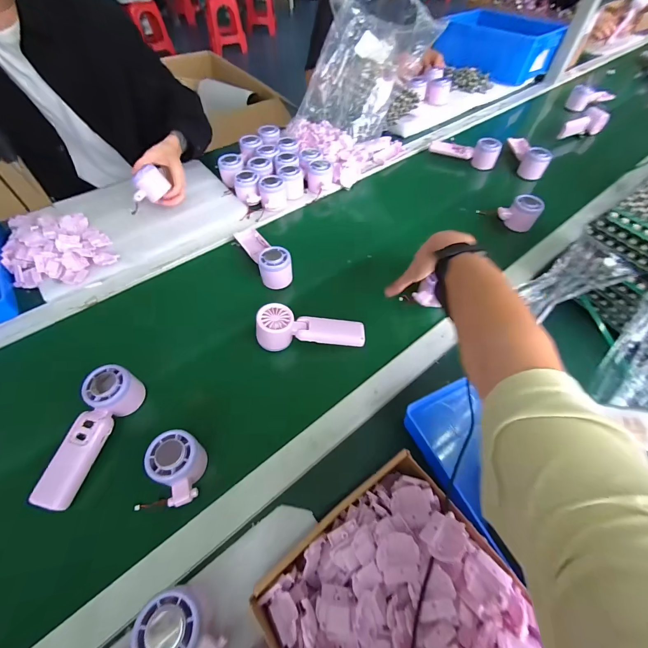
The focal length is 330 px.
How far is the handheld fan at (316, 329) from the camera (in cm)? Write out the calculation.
Opposite edges: (255, 327), (364, 327)
Physical span ≈ 16.5 cm
Span in the image = 364 - 255 = 109 px
Distance from the camera = focal length × physical span / span in the image = 330 × 16.5 / 109 = 50.0 cm
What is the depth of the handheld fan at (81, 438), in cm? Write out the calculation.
Opposite edges: (127, 369), (31, 504)
Physical span ≈ 20.5 cm
Span in the image = √((127 - 31)² + (504 - 369)²) = 166 px
Distance from the camera = focal length × physical span / span in the image = 330 × 20.5 / 166 = 40.8 cm
